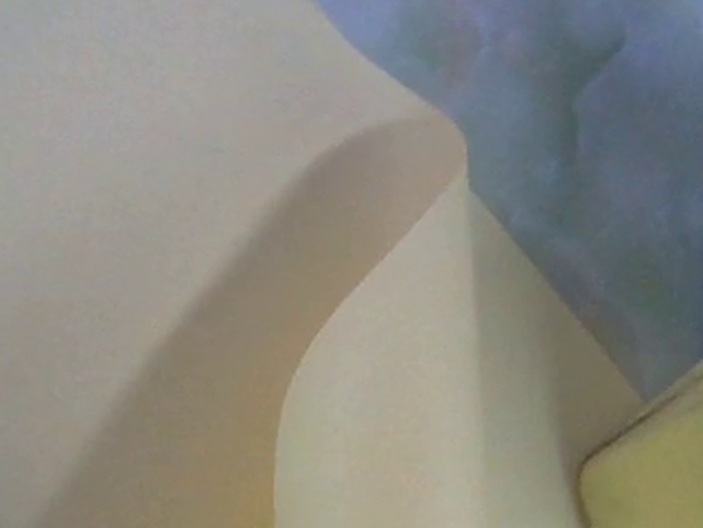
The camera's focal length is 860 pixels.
[request] the depth at pixel <226, 196> in meters?
[reply] 0.112 m
[request] Between pixel <3, 139> and pixel <465, 281>, which is at greater depth?
[reply] pixel <465, 281>
[request] Which is the more distant of pixel <130, 121> and pixel <436, 62>?
[reply] pixel <436, 62>
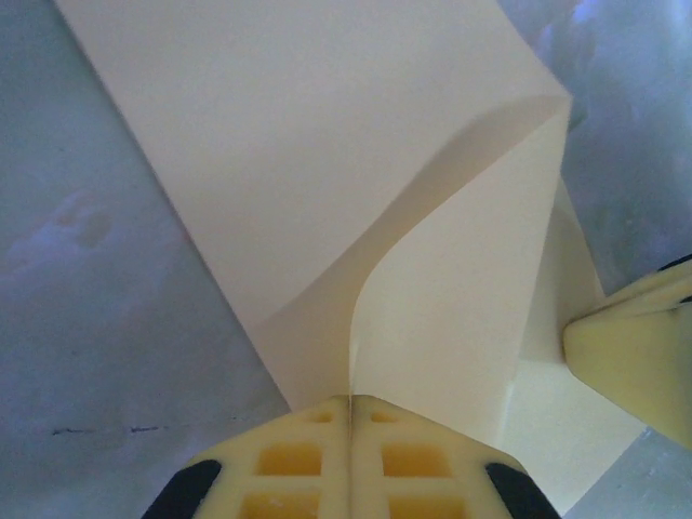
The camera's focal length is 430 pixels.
[request] the depth at pixel <665, 184> in meters?
[reply] 0.142 m
[request] Between pixel <393, 104> and pixel <89, 215>, which is at greater depth?
[reply] pixel <393, 104>
[request] Which is the more distant of pixel <170, 327> and pixel <559, 357>?
[reply] pixel <559, 357>
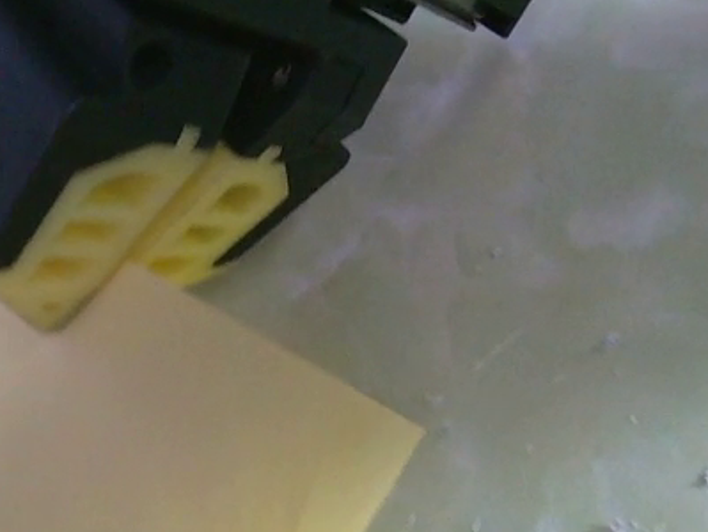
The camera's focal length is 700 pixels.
[request] the depth at pixel <451, 116> in meters?
[reply] 0.182 m
[request] Between pixel <327, 36> and pixel <520, 171>, which is at greater depth?
[reply] pixel <520, 171>
